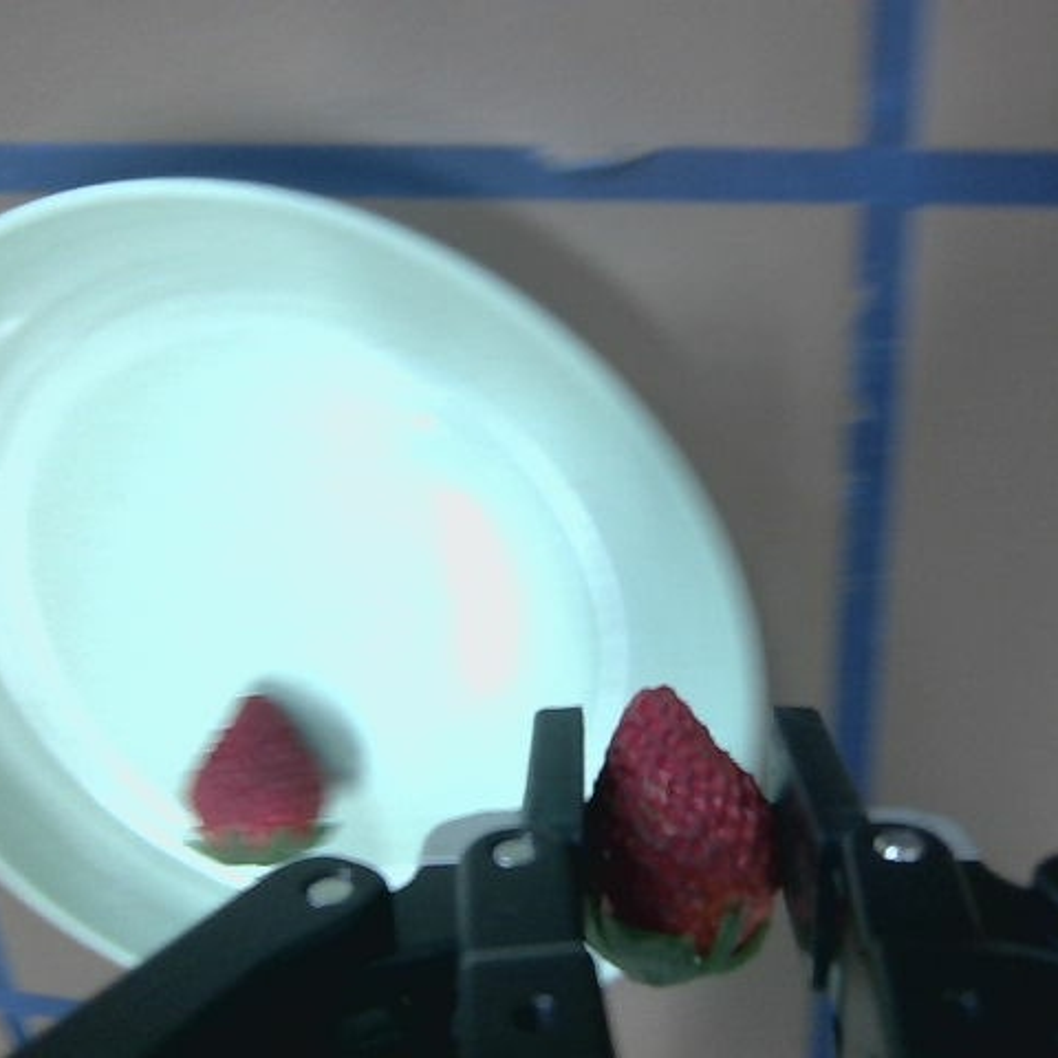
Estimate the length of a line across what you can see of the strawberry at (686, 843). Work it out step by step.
Actual span ≈ 3.7 cm
Edges: (682, 980), (690, 709)
Apparent span = √((690 − 682)² + (980 − 709)²) = 271 px
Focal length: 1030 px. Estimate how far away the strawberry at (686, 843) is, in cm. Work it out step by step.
Distance = focal length × actual span / apparent span = 1030 × 3.7 / 271 = 14.1 cm
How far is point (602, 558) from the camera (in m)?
0.215
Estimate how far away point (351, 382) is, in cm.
21.1
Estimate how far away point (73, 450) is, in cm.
22.6
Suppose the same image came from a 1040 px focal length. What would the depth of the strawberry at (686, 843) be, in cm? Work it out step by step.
Distance = focal length × actual span / apparent span = 1040 × 3.7 / 271 = 14.2 cm
